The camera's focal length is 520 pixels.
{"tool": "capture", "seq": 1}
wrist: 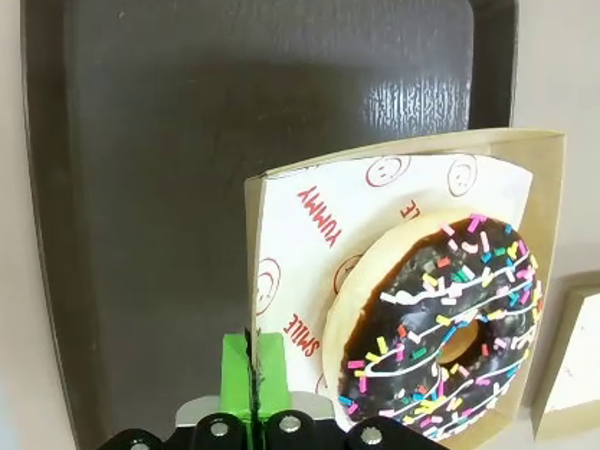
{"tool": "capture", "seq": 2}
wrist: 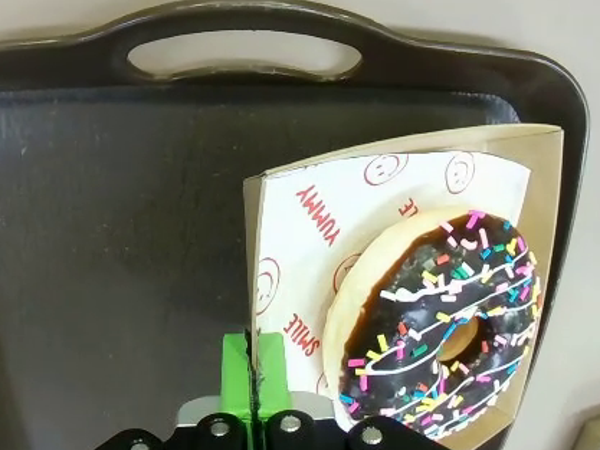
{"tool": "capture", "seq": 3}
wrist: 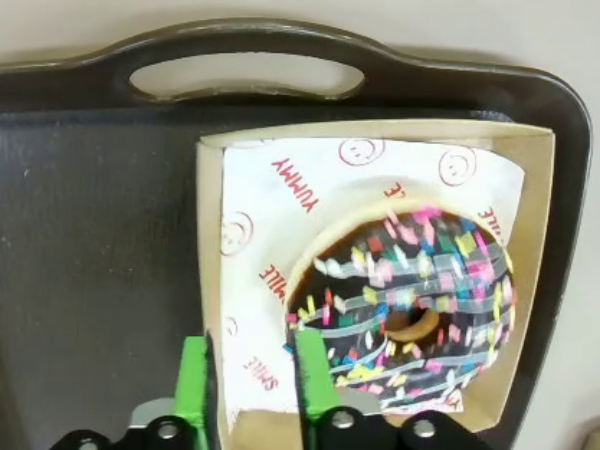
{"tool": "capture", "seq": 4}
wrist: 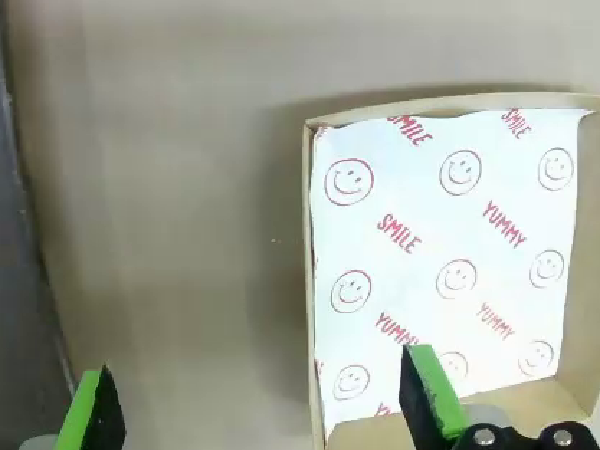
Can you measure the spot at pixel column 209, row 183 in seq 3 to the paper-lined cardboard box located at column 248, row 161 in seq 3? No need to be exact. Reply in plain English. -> It's about 0.02 m.
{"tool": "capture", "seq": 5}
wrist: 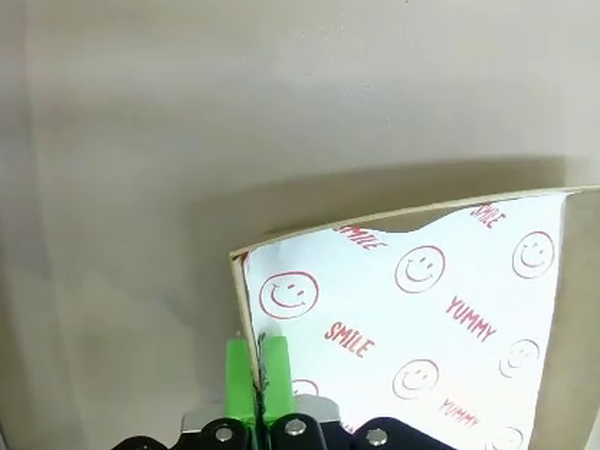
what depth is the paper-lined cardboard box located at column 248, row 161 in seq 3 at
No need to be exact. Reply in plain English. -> Roughly 0.19 m from the viewpoint.
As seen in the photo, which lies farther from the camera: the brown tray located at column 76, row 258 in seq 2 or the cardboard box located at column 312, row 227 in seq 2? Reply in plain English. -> Looks like the brown tray.
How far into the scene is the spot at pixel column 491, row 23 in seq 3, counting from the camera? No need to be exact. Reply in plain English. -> About 0.20 m from the camera.
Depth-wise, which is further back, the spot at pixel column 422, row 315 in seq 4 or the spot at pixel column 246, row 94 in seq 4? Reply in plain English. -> Farther: the spot at pixel column 422, row 315 in seq 4
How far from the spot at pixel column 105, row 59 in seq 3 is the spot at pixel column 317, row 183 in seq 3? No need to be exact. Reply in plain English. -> That's roughly 0.09 m.
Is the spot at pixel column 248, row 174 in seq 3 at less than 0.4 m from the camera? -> yep
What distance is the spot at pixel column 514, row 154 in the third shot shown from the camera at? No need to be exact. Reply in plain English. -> 0.19 m.
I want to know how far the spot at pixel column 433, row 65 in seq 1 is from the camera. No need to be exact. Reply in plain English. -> It's roughly 0.31 m from the lens.
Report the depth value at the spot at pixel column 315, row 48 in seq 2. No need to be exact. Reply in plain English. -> I'd say 0.19 m.
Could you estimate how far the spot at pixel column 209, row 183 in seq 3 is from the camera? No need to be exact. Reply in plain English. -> Around 0.18 m.
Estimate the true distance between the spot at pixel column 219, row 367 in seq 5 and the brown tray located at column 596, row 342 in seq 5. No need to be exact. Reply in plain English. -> I get 0.14 m.
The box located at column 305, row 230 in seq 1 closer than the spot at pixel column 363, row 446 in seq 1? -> nope
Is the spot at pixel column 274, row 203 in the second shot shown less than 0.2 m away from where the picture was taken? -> yep
